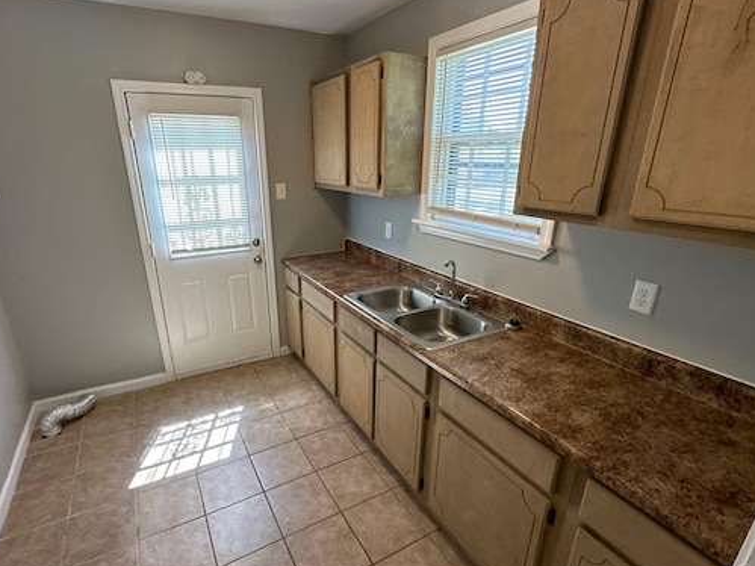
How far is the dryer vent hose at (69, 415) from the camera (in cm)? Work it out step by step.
Opposite edges: (38, 431), (95, 396)
Actual size ≈ 43.2 cm
Size in pixels = √((95 − 38)² + (431 − 396)²) = 67 px
Focal length ≈ 390 px
Depth = focal length × actual size ÷ size in pixels = 390 × 43.2 ÷ 67 = 251.5 cm
